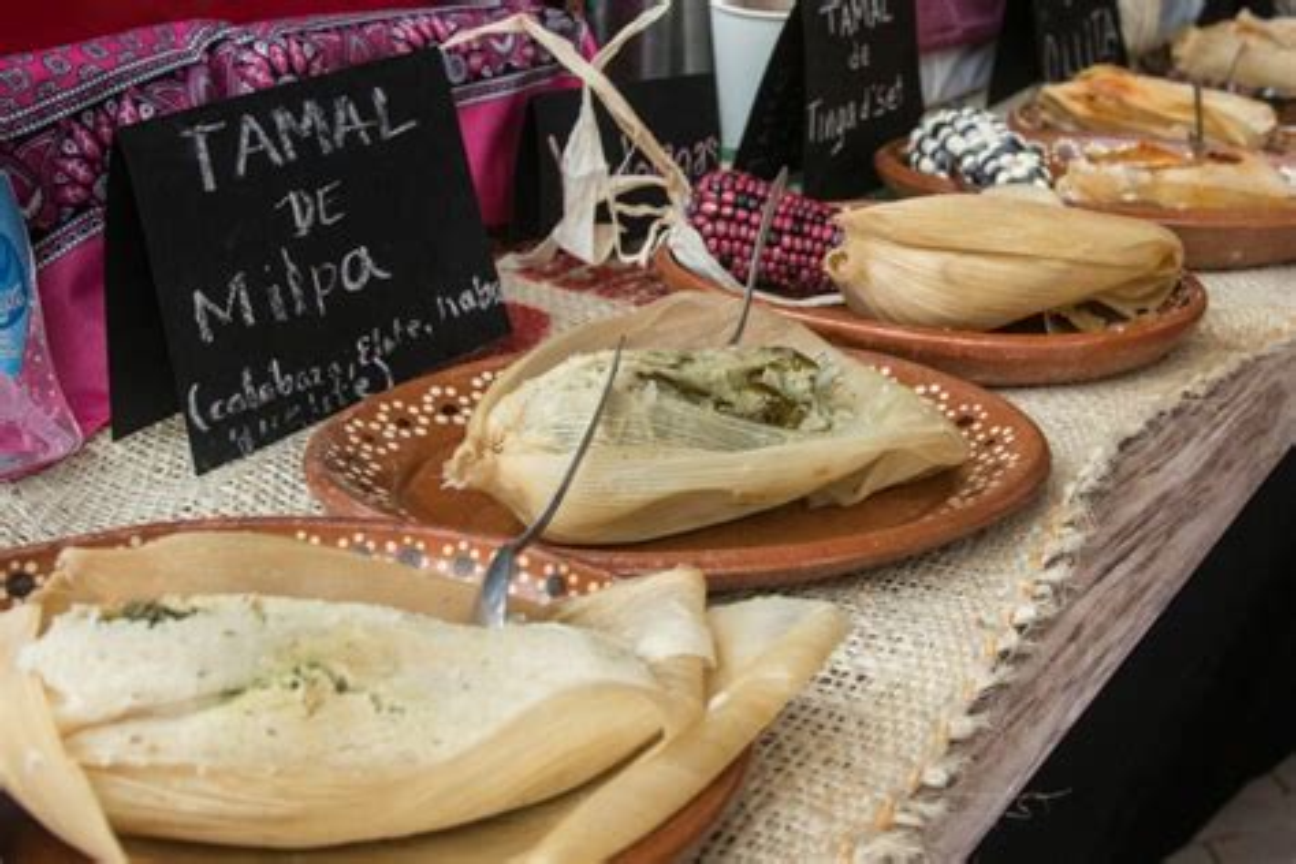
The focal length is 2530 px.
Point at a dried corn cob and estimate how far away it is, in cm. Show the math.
Pixel: (786, 236)
Opposite edges: (693, 192), (835, 288)
Size in pixels = √((835 - 693)² + (288 - 192)²) = 171 px
Real size ≈ 7.1 cm
Distance = focal length · real size / size in pixels = 2530 · 7.1 / 171 = 105.0 cm
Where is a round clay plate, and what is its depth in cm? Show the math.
Pixel: (734, 550)
Opposite edges: (307, 468), (1029, 496)
Size in pixels = √((1029 - 307)² + (496 - 468)²) = 723 px
Real size ≈ 24.4 cm
Distance = focal length · real size / size in pixels = 2530 · 24.4 / 723 = 85.4 cm
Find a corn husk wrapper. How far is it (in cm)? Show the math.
Pixel: (698, 447)
Opposite edges: (447, 463), (955, 430)
Size in pixels = √((955 - 447)² + (463 - 430)²) = 509 px
Real size ≈ 16.8 cm
Distance = focal length · real size / size in pixels = 2530 · 16.8 / 509 = 83.5 cm
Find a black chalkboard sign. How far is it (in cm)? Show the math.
Pixel: (291, 255)
Opposite edges: (110, 381), (460, 140)
Size in pixels = √((460 - 110)² + (381 - 140)²) = 425 px
Real size ≈ 15.2 cm
Distance = focal length · real size / size in pixels = 2530 · 15.2 / 425 = 90.5 cm
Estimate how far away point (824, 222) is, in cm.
105.7
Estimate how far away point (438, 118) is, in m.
0.970
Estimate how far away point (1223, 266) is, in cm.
116.3
